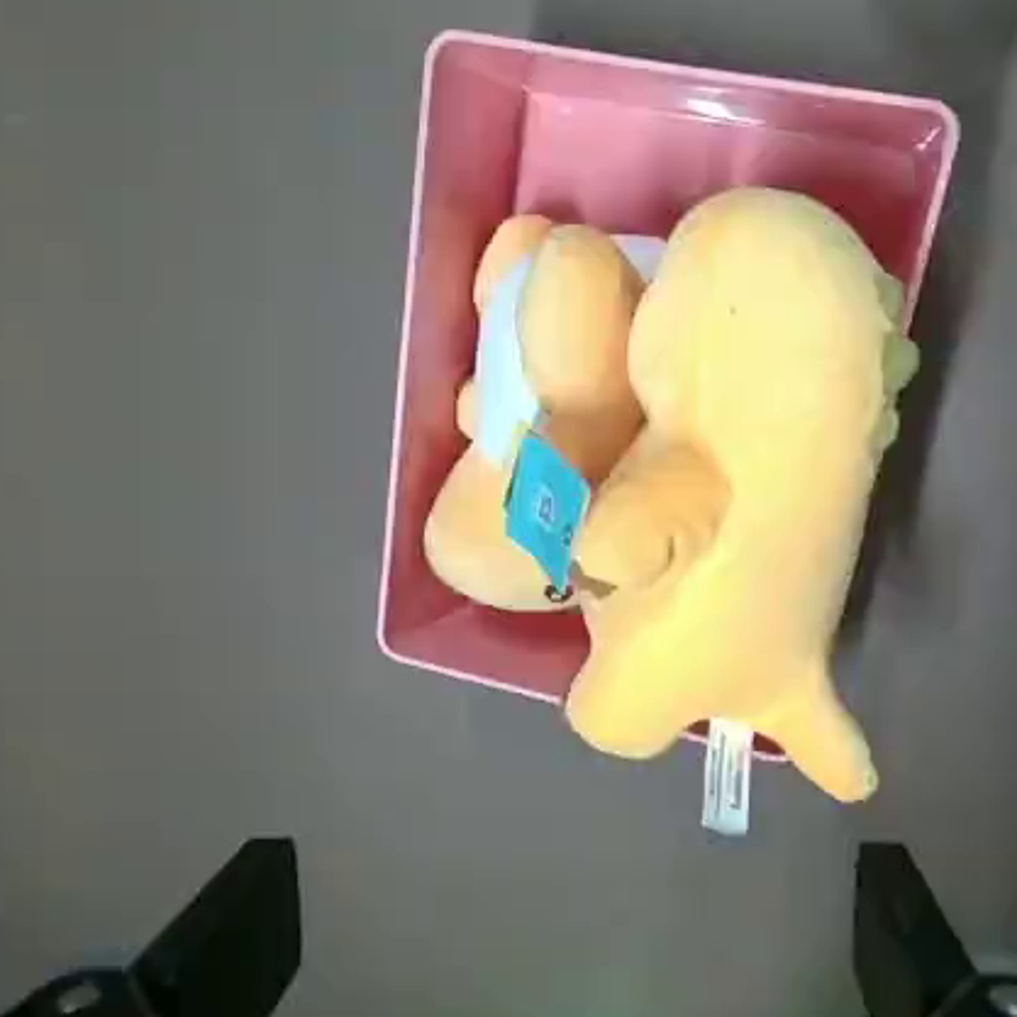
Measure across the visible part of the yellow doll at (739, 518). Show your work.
True span ≈ 22.4 cm
Endpoints: (721, 716), (770, 192)
Apparent span = √((770 − 721)² + (716 − 192)²) = 526 px
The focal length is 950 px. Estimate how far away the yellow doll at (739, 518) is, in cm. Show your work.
Depth = focal length × true span / apparent span = 950 × 22.4 / 526 = 40.5 cm
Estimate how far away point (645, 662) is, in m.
0.402
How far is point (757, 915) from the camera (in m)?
0.640
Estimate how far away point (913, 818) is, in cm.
59.4
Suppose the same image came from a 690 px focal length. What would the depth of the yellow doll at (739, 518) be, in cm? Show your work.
Depth = focal length × true span / apparent span = 690 × 22.4 / 526 = 29.4 cm
